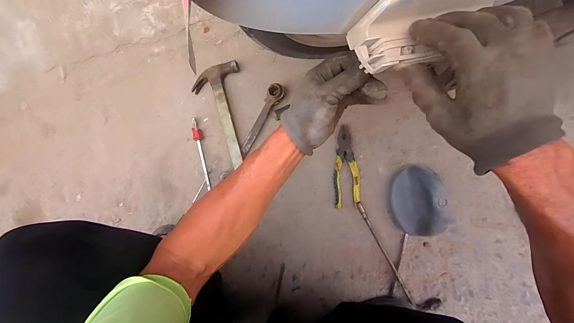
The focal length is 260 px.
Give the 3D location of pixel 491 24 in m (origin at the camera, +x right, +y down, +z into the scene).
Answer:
(0.168, -0.112, 0.215)

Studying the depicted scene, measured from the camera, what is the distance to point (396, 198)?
581 millimetres

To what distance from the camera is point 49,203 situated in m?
0.756

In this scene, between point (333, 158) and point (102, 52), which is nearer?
point (333, 158)

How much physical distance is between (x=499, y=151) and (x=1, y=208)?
1150 mm

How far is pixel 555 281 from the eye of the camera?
0.250 metres

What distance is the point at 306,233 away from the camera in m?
0.628

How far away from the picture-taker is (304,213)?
63.2 centimetres

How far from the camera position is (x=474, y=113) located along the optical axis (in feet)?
0.731

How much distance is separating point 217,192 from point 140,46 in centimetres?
57.3

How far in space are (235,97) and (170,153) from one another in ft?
0.755

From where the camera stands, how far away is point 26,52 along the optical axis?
72.6 centimetres

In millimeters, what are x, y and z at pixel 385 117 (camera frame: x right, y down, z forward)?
(223, -100, 597)

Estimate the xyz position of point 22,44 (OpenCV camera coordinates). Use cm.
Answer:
(-72.7, -32.0, 72.3)

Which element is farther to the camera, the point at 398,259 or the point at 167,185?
the point at 167,185

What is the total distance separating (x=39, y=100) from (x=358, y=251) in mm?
961

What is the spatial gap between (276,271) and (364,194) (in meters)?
0.281

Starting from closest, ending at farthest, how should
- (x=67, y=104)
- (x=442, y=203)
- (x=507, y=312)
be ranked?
(x=442, y=203)
(x=507, y=312)
(x=67, y=104)

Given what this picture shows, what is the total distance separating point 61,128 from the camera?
752 mm

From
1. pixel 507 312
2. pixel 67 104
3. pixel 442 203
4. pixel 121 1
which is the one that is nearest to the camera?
pixel 442 203

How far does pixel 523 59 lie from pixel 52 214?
103.4cm

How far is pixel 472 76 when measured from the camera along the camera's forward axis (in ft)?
0.698

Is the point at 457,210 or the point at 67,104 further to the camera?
the point at 67,104
